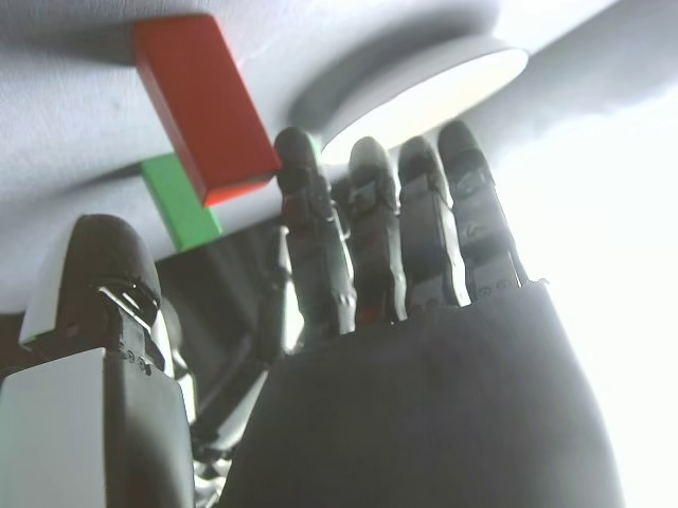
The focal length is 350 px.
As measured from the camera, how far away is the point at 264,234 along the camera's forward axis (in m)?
0.752

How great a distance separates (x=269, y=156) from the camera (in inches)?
4.80

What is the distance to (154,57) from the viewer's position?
0.109 m
